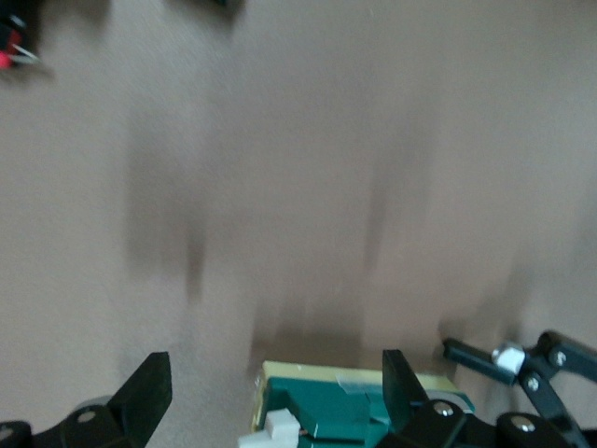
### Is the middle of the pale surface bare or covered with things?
Bare, apart from shadows

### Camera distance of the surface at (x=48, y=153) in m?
about 0.161 m

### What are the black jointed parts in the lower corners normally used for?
They look like parts of a robot gripper, which is used for grasping and holding objects.

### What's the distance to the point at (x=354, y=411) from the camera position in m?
about 0.175 m

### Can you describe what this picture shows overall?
A plain beige-grey surface fills most of the view, with soft shadows across it. Black jointed mechanical parts reach in from the two lower corners, and a green and pale yellow object with a white piece sits at the bottom between them. Small bits of other dark objects show at the top edge, one with some red on it.

